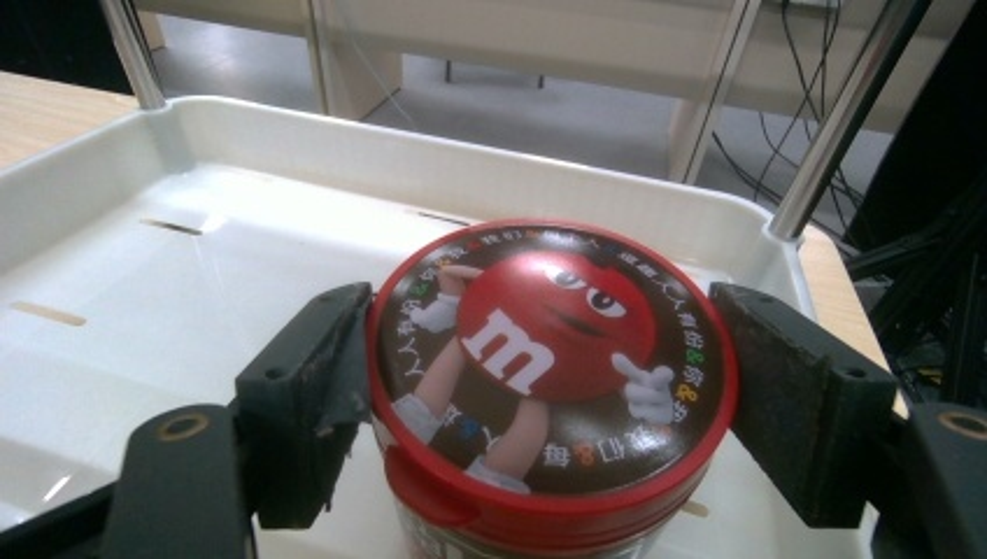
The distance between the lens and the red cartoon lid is 7.6 cm.
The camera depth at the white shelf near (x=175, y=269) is 22.3 cm.
